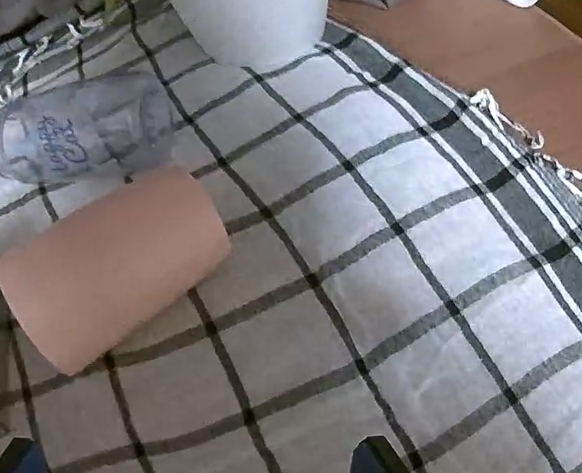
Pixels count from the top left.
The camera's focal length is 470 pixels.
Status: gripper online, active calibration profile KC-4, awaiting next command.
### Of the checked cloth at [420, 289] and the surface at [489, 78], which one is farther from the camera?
surface at [489, 78]

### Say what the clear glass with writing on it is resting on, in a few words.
A checked cloth

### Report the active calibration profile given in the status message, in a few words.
KC-4

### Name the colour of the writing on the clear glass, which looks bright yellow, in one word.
Blue

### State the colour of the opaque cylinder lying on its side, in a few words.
Pinkish peach

